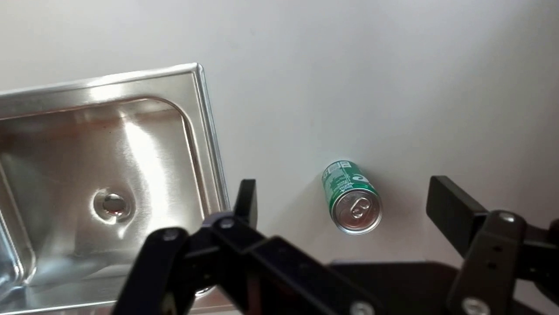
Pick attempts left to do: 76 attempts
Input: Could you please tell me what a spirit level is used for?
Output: A spirit level is used to check whether a surface is perfectly horizontal or vertical.
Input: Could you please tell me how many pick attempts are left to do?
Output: There are 76 pick attempts left to do.
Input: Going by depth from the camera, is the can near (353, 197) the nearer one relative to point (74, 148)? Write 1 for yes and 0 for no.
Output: 1
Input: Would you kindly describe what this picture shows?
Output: The picture shows a green and silver drinks can on a pale surface between the black fingers of a gripper, with a shiny metal sink to the left.
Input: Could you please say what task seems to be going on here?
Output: The gripper seems to be getting ready to pick up a can.
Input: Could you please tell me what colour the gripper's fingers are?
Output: The gripper's fingers are black.
